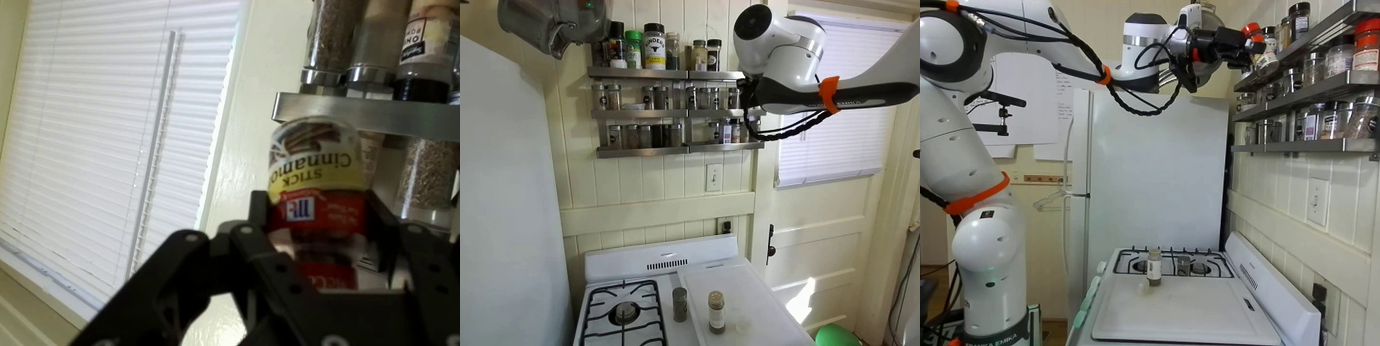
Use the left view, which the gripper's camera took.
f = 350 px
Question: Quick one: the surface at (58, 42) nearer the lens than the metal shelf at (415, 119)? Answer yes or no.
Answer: No

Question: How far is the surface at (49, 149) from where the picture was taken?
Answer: 0.830 m

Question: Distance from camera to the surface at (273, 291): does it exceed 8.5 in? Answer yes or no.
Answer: No

